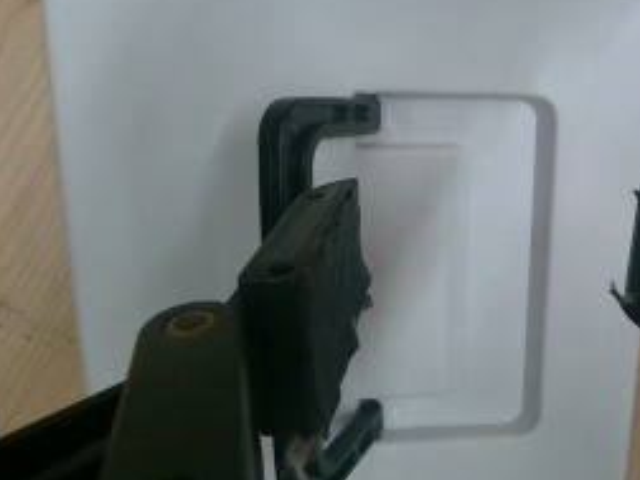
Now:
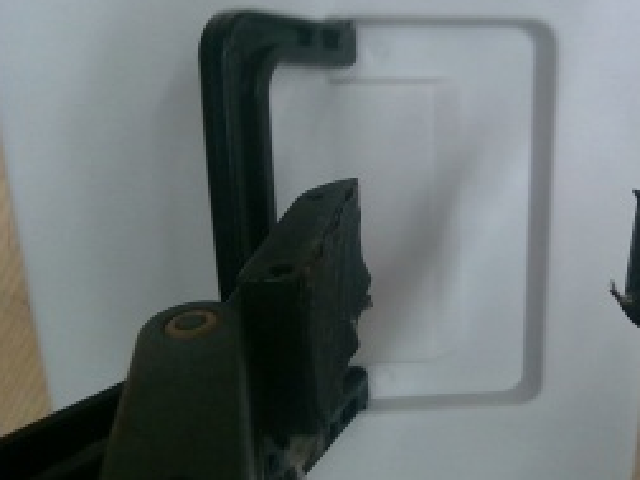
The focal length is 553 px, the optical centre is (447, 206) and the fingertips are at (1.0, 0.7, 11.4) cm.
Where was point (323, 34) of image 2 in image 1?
[355, 109]
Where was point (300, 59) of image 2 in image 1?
[337, 133]
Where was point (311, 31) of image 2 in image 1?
[346, 108]
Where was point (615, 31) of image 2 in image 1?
[607, 101]
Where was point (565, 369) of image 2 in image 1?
[561, 400]
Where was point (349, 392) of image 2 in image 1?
[365, 423]
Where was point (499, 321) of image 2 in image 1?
[502, 356]
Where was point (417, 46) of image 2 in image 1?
[434, 116]
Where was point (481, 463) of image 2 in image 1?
out of view
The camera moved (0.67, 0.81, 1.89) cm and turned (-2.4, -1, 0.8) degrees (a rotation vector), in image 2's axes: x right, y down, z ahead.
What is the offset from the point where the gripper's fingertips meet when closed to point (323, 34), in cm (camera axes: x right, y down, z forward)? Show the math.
Match in image 1: (355, 109)
Lens distortion: small
With the camera's turn undone = (355, 109) rotated by (2.4, 1, -0.8) degrees = (363, 86)
Disparity in y = 86 - 34 = 52 px
Pixels from centre = 86 - 206 = -120 px
Depth = (focal length * move down - pixels from centre * move ahead) / disparity = (553 * 0.81 - (-120) * 1.89) / 52 = (447.93 - (-226.8)) / 52 = 674.73 / 52 = 13.0 cm
Right of the camera = (x - centre x) * depth / focal length = (323 - 447) * 13.0 / 553 = -2.9 cm
Down from the camera = (y - centre y) * depth / focal length = (34 - 206) * 13.0 / 553 = -4.0 cm
Offset = (right, down, depth) - fingertips = (-2.9, -4.0, 13.0) - (1.0, 0.7, 11.4) = (-3.9, -4.7, 1.6) cm
Would closing now pinch that exact spot? no
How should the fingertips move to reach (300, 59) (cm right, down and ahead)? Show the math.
Match in image 1: (337, 133)
Lens distortion: small
With the camera's turn undone = (337, 133) rotated by (2.4, 1, -0.8) degrees = (345, 111)
Disparity in y = 111 - 59 = 52 px
Pixels from centre = 111 - 206 = -95 px
Depth = (focal length * move down - pixels from centre * move ahead) / disparity = (553 * 0.81 - (-95) * 1.89) / 52 = (447.93 - (-179.55)) / 52 = 627.48 / 52 = 12.1 cm
Right of the camera = (x - centre x) * depth / focal length = (300 - 447) * 12.1 / 553 = -3.2 cm
Down from the camera = (y - centre y) * depth / focal length = (59 - 206) * 12.1 / 553 = -3.2 cm
Offset = (right, down, depth) - fingertips = (-3.2, -3.2, 12.1) - (1.0, 0.7, 11.4) = (-4.2, -3.9, 0.7) cm
Would closing now pinch that exact spot? no
